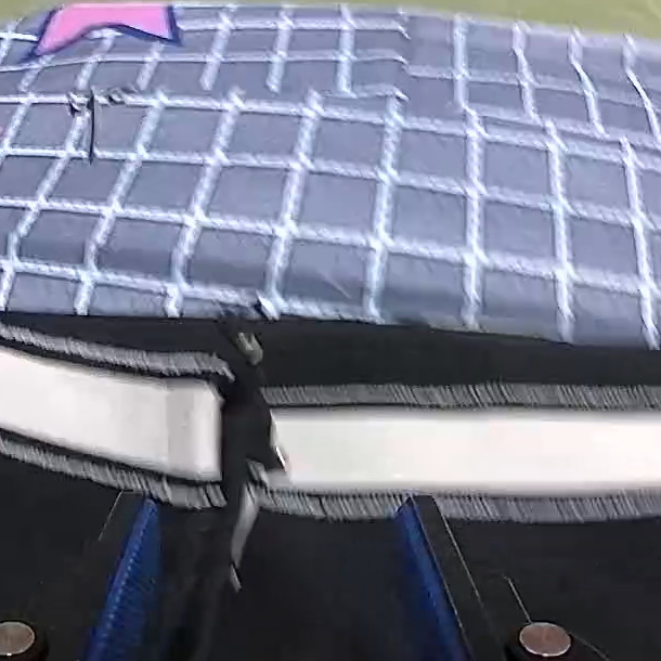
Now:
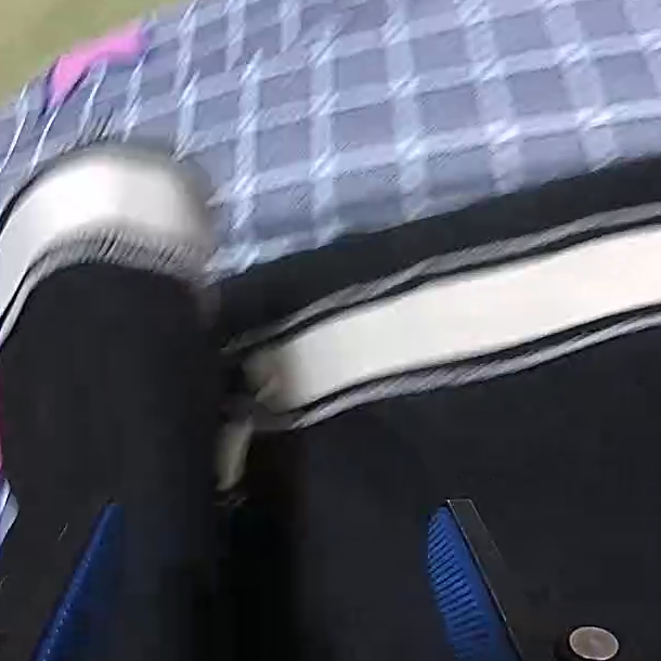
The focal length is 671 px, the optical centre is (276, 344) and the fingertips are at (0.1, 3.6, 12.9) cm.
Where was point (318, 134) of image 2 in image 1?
[380, 201]
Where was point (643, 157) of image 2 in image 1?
out of view
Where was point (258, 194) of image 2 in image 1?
[299, 239]
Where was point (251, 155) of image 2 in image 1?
[298, 193]
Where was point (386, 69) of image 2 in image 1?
[455, 161]
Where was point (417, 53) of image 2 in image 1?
[486, 157]
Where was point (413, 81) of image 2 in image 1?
[481, 185]
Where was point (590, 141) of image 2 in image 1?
[648, 311]
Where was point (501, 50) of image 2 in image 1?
[567, 188]
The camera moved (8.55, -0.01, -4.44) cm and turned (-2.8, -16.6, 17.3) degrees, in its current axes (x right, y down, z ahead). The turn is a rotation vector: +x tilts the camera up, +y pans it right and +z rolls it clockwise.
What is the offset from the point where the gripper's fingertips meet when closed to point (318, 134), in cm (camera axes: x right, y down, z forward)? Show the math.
Same point in image 1: (380, 201)
Lens distortion: small
With the camera's turn undone = (380, 201) rotated by (2.8, 16.6, -17.3) degrees = (535, 95)
Shift in x = 535 - 318 = 217 px
Pixels from centre = 535 - 276 = 259 px
Depth = (focal length * move right - pixels from centre * move ahead) / shift = (671 * 8.55 - 259 * (-4.44)) / 217 = (5737.05 - (-1149.96)) / 217 = 6887.01 / 217 = 31.7 cm
Right of the camera: about 2.1 cm
Down from the camera: about -10.3 cm
Offset = (right, down, depth) - fingertips = (2.1, -10.3, 31.7) - (0.1, 3.6, 12.9) = (2.0, -13.9, 18.8) cm
Would closing now pinch that exact spot? no
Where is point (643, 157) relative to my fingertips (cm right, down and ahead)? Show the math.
Same point in image 1: out of view, so can't triangulate
Estimated depth: about 23.5 cm
Right of the camera: about 14.9 cm
Down from the camera: about -7.6 cm
Offset = (right, down, depth) - fingertips = (14.9, -7.6, 23.5) - (0.1, 3.6, 12.9) = (14.8, -11.2, 10.6) cm
Would closing now pinch that exact spot? no
